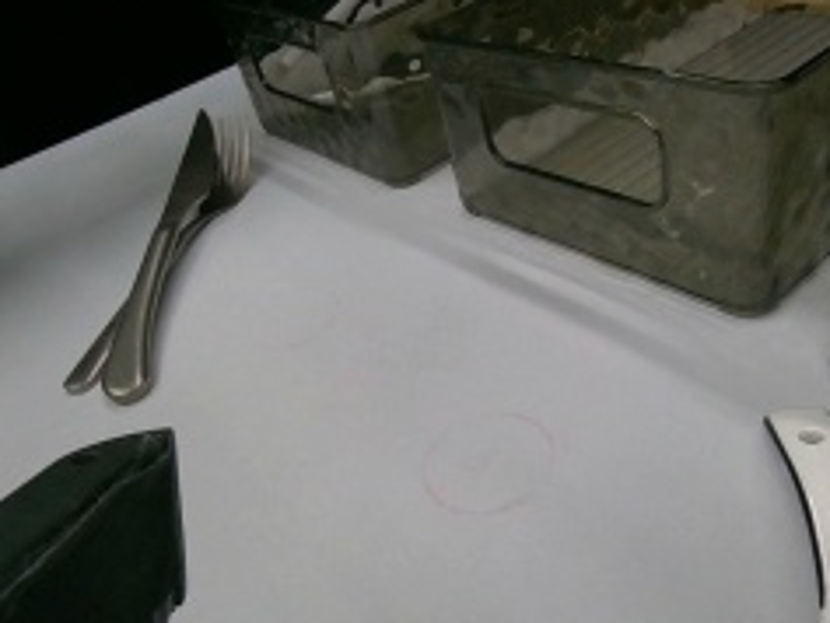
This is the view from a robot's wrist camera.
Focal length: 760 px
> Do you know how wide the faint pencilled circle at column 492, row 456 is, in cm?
About 3.8 cm.
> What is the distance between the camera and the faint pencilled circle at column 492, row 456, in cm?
About 22.7 cm.
